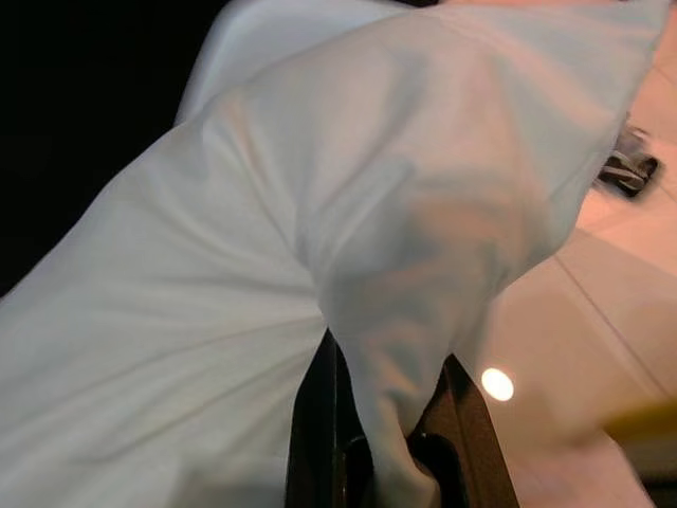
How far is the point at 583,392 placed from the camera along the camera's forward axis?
0.841 m

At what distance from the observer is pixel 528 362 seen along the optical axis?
2.820 feet

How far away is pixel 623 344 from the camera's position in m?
0.891

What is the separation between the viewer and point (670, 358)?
2.888 feet

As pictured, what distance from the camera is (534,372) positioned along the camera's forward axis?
2.795 feet

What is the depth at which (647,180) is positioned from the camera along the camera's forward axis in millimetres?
1099

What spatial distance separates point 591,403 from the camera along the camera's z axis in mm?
826

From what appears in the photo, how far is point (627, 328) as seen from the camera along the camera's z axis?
90.3 cm
